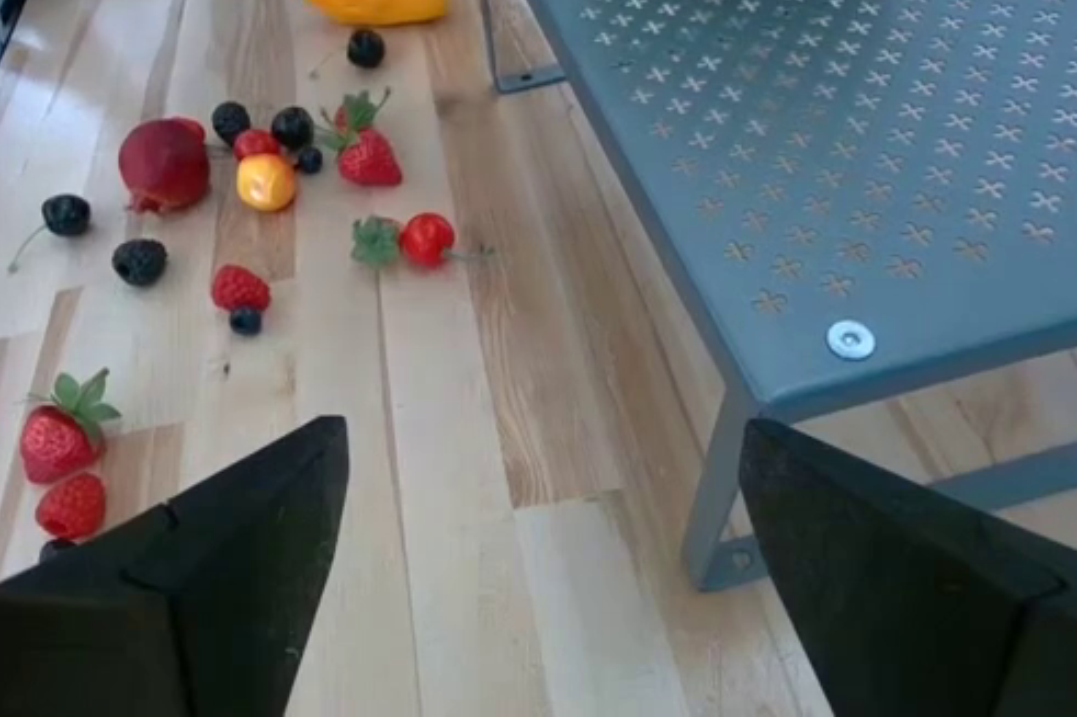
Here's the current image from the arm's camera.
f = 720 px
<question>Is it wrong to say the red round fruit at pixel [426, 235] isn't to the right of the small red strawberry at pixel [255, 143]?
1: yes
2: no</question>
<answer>1</answer>
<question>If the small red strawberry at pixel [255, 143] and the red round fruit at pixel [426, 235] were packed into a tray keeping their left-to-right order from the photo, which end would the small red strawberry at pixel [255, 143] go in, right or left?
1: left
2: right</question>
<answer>1</answer>
